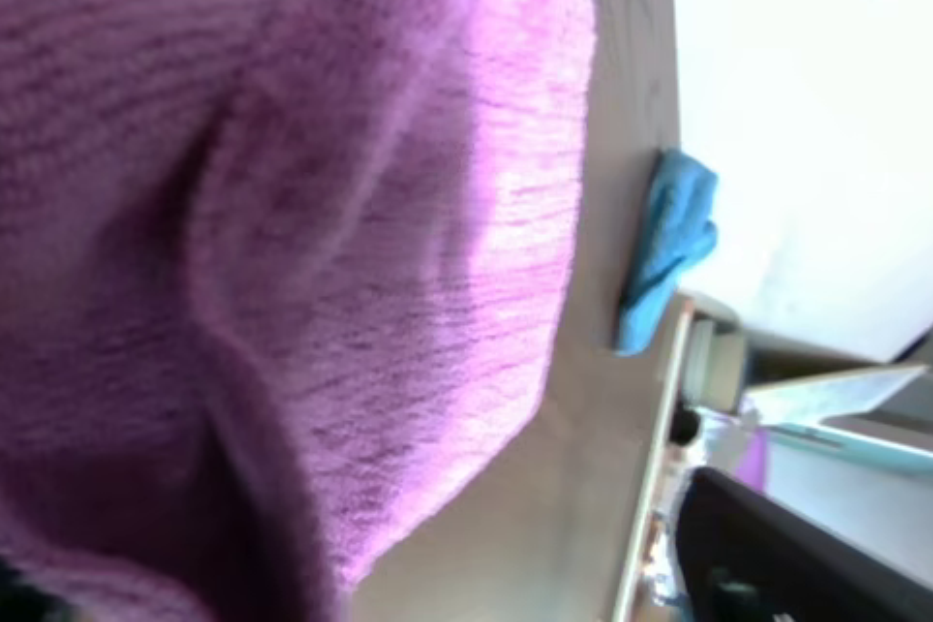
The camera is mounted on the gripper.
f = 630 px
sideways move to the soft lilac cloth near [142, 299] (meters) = left by 0.03
